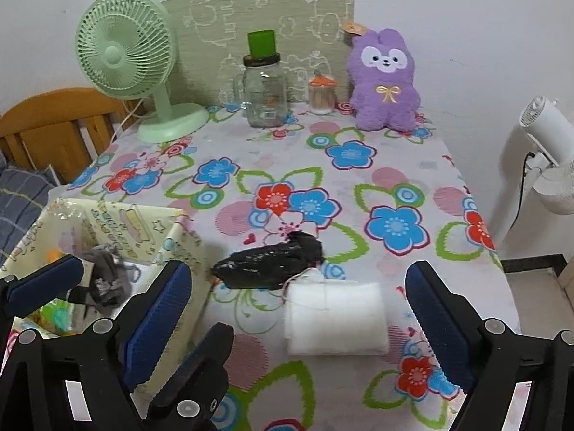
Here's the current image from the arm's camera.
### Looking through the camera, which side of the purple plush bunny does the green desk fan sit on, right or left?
left

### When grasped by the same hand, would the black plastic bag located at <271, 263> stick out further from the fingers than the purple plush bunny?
no

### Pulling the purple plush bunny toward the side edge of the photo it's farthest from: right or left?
left

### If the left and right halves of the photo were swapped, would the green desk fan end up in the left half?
no

